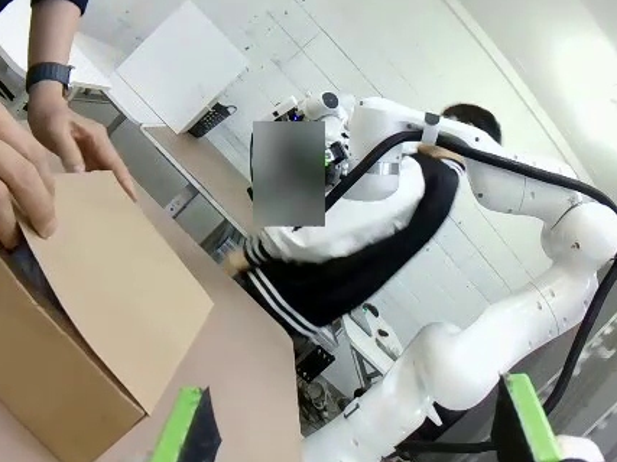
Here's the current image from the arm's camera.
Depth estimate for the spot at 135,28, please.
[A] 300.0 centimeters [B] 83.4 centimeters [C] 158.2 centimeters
[A] 300.0 centimeters
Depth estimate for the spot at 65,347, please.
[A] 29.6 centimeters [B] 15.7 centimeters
[A] 29.6 centimeters
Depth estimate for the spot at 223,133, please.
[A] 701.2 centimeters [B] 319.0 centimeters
[B] 319.0 centimeters
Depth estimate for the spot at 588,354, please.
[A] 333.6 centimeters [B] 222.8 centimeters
[A] 333.6 centimeters
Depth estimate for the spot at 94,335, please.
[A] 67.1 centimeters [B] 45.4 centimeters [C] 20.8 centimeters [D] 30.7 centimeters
[D] 30.7 centimeters
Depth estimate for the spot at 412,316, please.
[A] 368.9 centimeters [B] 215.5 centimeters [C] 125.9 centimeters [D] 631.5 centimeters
[A] 368.9 centimeters
